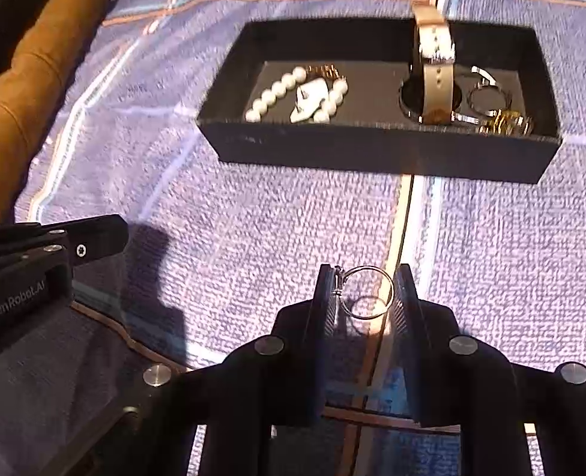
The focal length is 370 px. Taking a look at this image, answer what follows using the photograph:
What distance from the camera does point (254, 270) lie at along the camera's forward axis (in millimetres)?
202

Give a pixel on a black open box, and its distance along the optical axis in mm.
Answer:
[381,152], 185 mm

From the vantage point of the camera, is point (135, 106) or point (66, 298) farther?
point (135, 106)

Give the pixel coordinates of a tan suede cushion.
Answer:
(15, 110)

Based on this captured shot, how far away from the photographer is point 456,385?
0.07m

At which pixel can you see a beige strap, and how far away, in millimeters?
(432,62), 164 millimeters

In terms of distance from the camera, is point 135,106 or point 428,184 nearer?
point 428,184

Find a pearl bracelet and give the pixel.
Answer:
(273, 92)

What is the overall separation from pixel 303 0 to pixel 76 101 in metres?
0.26

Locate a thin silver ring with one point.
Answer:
(366, 291)

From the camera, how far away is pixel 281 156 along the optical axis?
0.21 metres

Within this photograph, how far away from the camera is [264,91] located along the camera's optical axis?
0.25 metres

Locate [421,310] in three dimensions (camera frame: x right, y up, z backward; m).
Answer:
(0.034, -0.021, -0.095)

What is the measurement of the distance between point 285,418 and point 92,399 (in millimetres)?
183

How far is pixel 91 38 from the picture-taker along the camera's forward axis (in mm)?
380

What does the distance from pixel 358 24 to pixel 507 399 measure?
0.23 meters

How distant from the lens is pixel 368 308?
0.18 metres

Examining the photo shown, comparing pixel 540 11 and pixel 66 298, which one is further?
pixel 540 11

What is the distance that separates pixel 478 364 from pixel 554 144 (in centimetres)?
13.0

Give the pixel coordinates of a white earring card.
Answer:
(306, 107)

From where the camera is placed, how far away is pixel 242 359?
83 mm

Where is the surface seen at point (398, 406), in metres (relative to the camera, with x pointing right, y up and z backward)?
(0.045, -0.080, -0.156)

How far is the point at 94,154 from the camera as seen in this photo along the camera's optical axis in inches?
10.83
